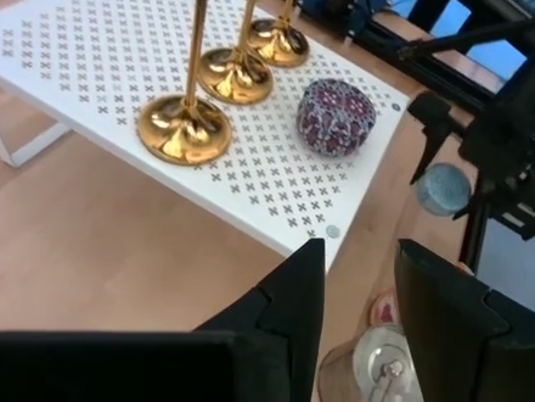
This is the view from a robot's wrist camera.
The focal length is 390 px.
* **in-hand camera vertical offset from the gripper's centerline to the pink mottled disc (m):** 0.005 up
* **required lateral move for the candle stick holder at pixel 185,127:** left
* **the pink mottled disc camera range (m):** 0.307
